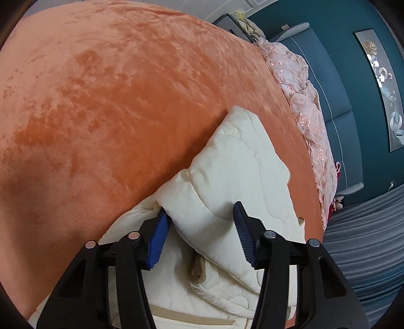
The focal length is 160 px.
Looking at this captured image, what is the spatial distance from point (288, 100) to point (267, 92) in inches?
20.35

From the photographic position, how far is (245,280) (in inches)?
4.61

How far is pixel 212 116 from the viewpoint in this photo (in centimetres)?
21.5

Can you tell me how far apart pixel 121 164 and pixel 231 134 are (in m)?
0.12

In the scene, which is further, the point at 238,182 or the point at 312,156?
the point at 312,156

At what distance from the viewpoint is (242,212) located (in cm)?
10.6

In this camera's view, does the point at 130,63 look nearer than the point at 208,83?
Yes

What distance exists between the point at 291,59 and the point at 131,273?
1341mm

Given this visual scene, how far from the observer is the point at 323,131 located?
3.038ft

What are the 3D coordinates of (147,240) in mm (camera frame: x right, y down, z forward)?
(-28, 40, 72)

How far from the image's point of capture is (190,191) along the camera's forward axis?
11.8cm

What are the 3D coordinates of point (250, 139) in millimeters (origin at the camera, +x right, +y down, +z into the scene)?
(64, -34, 193)

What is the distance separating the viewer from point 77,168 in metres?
0.09

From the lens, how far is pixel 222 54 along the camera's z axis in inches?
12.71

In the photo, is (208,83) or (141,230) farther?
(208,83)

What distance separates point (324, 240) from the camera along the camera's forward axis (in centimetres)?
126.2

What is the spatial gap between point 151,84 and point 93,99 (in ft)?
0.23
